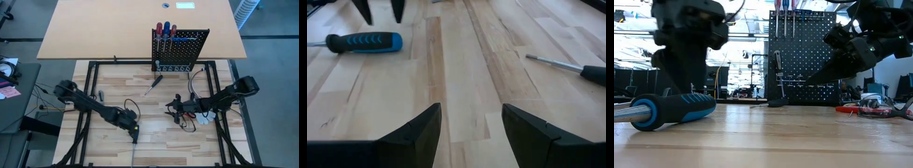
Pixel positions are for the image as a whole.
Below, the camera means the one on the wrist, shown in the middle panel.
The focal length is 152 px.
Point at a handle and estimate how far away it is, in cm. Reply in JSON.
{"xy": [363, 42], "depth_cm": 24.6}
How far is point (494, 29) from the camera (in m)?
0.324
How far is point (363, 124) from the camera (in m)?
0.175
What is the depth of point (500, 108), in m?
0.189
